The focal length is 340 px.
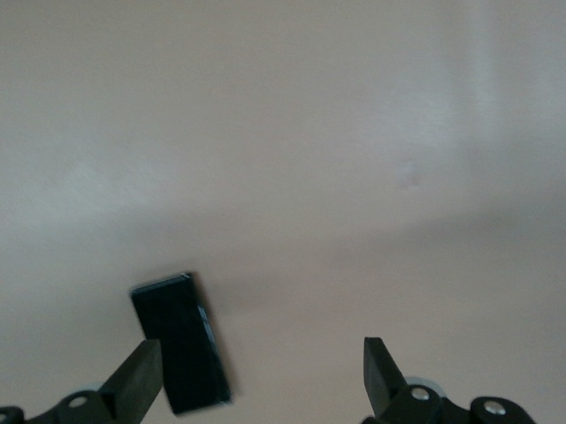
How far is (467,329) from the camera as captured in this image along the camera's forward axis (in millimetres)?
380

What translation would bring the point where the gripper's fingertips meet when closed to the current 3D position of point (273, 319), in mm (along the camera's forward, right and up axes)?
(218, -3, -53)

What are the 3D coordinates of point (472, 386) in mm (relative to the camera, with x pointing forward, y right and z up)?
(389, 214, -196)

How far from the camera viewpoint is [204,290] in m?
0.380

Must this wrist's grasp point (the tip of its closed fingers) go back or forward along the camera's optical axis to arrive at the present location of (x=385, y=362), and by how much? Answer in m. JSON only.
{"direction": "back", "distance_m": 0.040}

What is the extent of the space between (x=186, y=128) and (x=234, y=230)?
0.386 ft

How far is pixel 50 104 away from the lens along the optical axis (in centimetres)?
35.3

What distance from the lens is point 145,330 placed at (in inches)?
14.77

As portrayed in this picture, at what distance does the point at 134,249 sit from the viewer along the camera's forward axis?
14.72 inches

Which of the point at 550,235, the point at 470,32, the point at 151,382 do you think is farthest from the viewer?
the point at 550,235

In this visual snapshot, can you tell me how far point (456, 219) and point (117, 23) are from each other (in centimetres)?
40.5

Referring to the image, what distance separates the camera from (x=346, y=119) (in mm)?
353

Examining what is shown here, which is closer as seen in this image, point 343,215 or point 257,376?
point 343,215

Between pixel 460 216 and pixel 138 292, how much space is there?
0.355m

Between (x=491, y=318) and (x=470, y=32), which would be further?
(x=491, y=318)

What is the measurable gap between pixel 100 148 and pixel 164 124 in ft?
0.244

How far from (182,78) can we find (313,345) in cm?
32.1

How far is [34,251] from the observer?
0.375m

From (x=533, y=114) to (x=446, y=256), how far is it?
17.1 centimetres

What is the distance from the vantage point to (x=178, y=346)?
0.377m

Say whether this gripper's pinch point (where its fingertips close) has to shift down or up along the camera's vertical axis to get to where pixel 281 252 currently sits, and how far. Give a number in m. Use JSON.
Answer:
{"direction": "up", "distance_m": 0.023}

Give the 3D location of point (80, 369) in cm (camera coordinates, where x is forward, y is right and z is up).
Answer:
(39.3, -23.7, -17.8)

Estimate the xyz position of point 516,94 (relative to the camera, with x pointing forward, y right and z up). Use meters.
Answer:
(0.347, 0.235, 0.125)

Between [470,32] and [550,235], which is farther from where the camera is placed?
[550,235]

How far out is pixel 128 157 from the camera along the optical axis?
360 mm

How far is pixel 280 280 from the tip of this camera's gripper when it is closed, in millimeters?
213

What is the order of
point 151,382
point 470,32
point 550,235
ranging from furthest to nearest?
1. point 550,235
2. point 470,32
3. point 151,382
